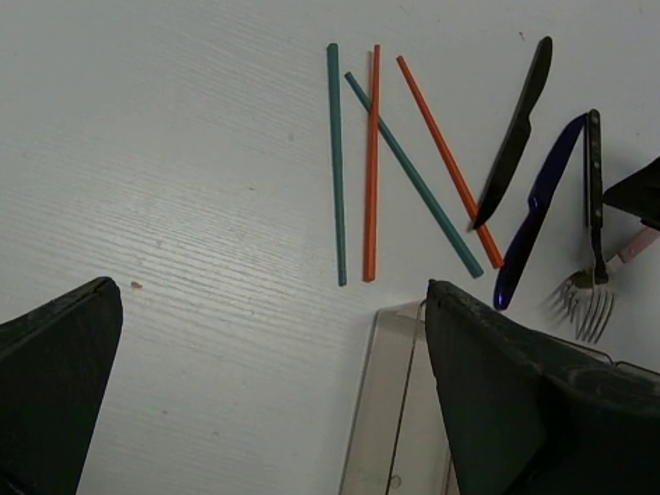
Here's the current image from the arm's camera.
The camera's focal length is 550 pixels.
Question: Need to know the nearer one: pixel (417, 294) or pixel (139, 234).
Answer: Pixel (139, 234)

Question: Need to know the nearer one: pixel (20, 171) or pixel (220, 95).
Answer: Pixel (20, 171)

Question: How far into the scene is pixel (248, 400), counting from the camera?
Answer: 350 mm

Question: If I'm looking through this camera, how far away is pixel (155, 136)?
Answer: 359 mm

